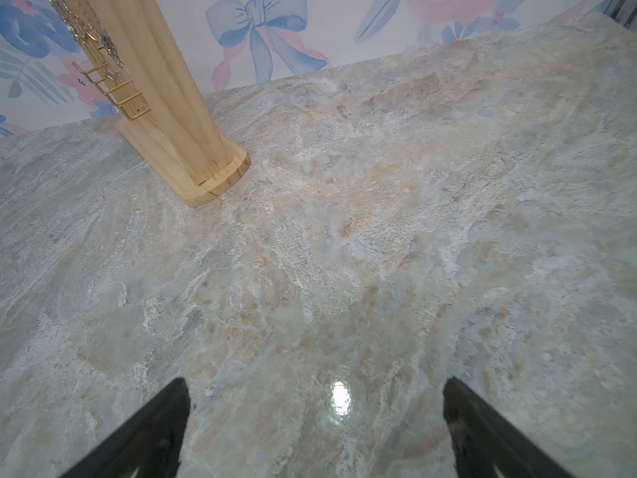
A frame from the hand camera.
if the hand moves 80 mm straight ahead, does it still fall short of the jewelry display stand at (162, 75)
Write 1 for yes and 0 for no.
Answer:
1
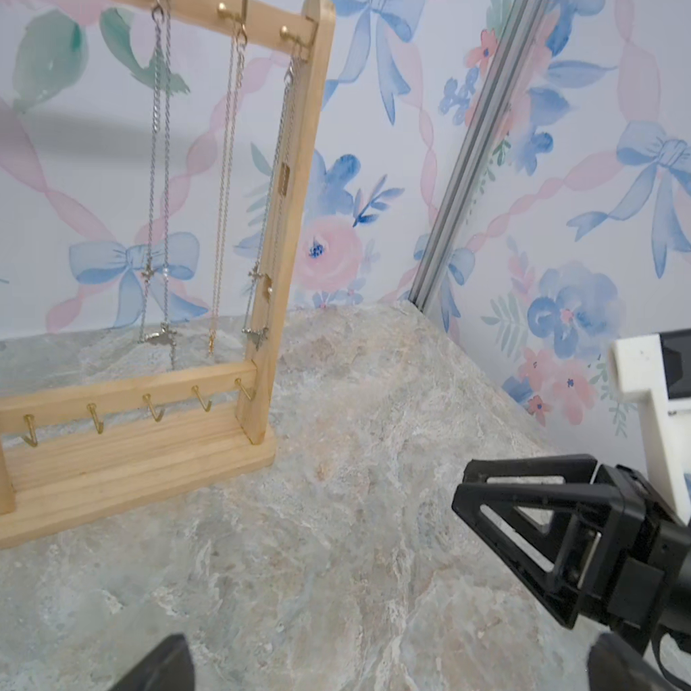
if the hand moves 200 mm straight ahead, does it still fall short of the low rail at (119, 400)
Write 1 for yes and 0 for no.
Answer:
1
